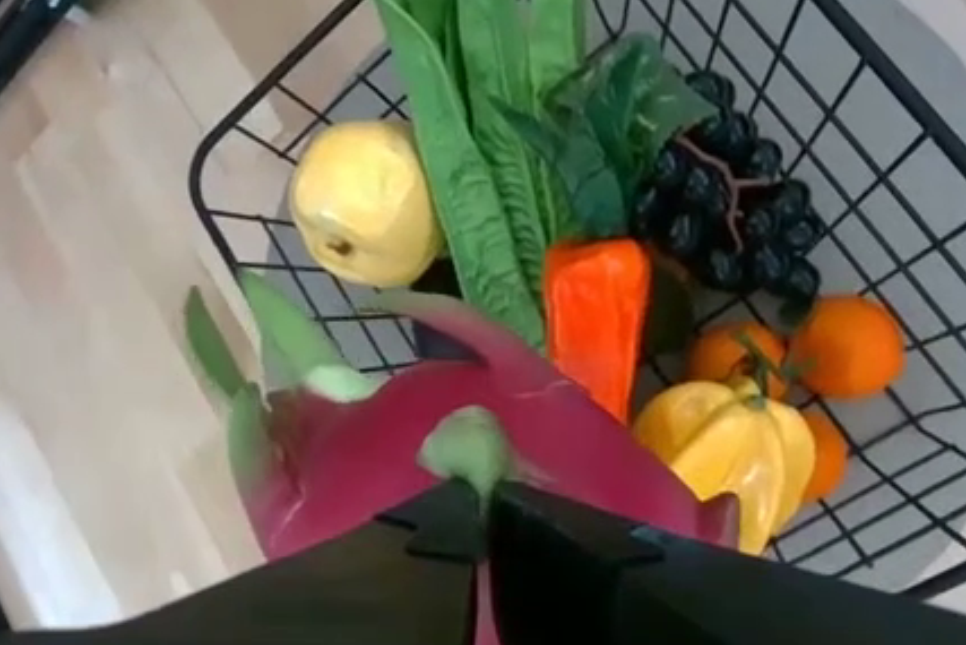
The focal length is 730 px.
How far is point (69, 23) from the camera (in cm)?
57.0
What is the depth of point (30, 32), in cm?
55.5
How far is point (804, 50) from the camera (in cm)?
34.2
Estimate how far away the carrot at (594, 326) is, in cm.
25.1
